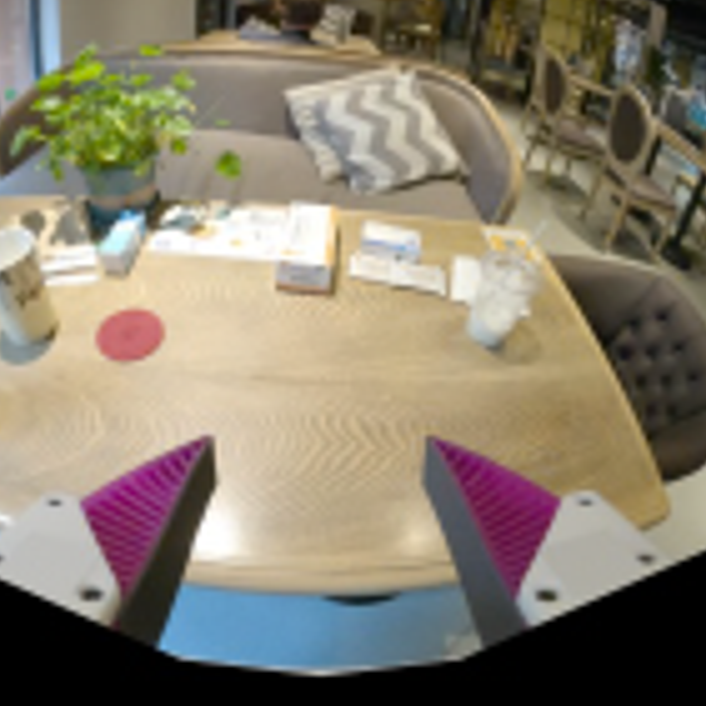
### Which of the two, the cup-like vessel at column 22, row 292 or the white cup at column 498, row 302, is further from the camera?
the white cup

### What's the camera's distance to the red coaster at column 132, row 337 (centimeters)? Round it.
~50 cm

